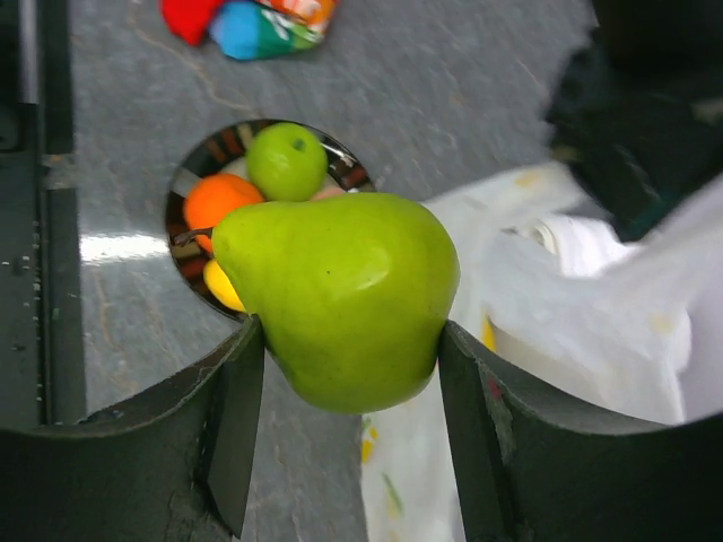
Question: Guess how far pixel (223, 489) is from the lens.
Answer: About 94 millimetres.

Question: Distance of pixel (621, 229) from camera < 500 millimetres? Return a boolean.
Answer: True

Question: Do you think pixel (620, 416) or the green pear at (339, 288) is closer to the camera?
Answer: Pixel (620, 416).

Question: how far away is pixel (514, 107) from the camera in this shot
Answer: About 598 millimetres.

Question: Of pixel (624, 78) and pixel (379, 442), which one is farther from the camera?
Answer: Pixel (379, 442).

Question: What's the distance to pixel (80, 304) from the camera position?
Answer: About 417 millimetres.

